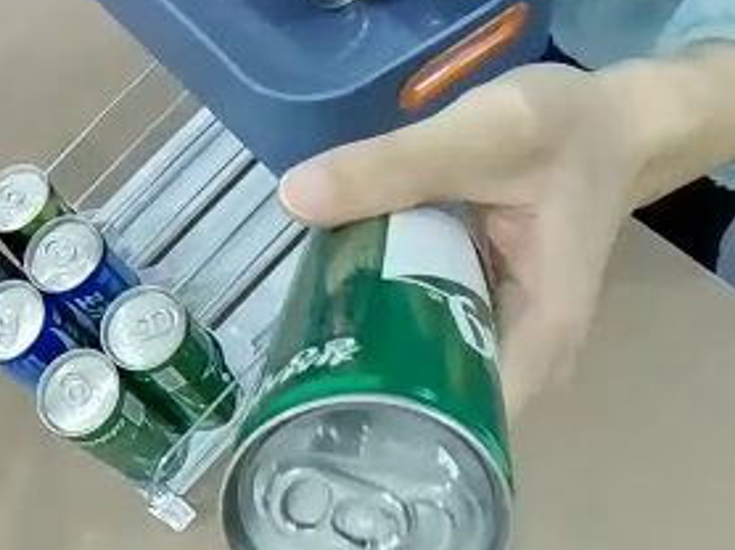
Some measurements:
I need the actual distance from point <548, 212> to point <522, 252>, not the on-screen one. 1.5 cm
Judging by depth only, is point <609, 313> nearer to the viewer than point <522, 252>? no
So how far is point <609, 313> from point <67, 244>? 36.1 cm
When you look at this photo, can you tell me which of the two, point <548, 212> or point <48, 548>, is positioned farther away from the camera that took it? point <48, 548>
What's the range from the camera to point <80, 546>? 62.3 cm
Tell me the distance from the viewpoint to point <67, 244>. 56.1 cm
What's the distance from my viewpoint to point <72, 392>? 51.6 cm
Find the real distance, not the image one, between point <80, 546> and point <72, 392>. 16.6 cm
